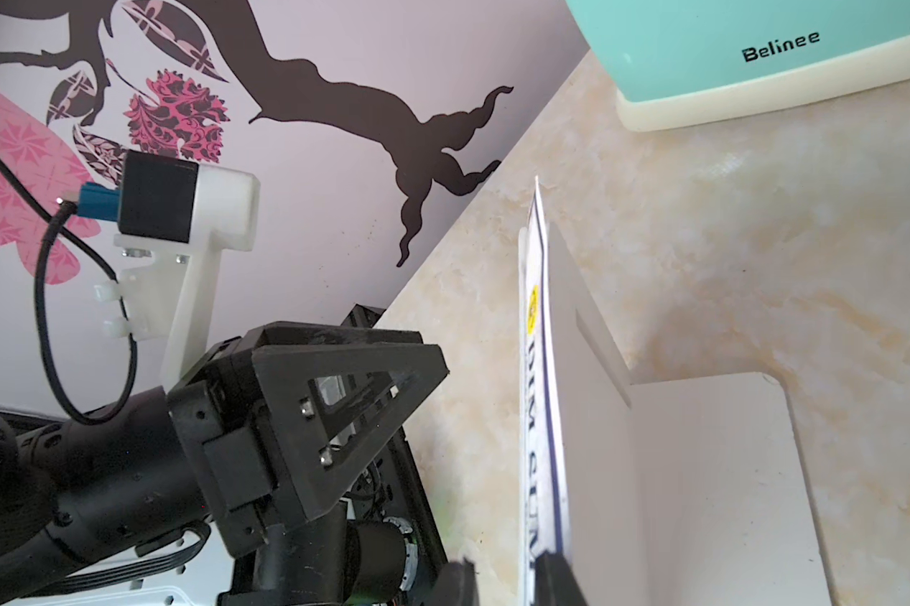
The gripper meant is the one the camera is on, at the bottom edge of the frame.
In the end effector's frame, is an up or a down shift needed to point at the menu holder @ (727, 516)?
down
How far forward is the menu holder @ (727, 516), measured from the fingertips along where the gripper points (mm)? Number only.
150
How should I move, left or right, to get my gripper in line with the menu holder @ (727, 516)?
right
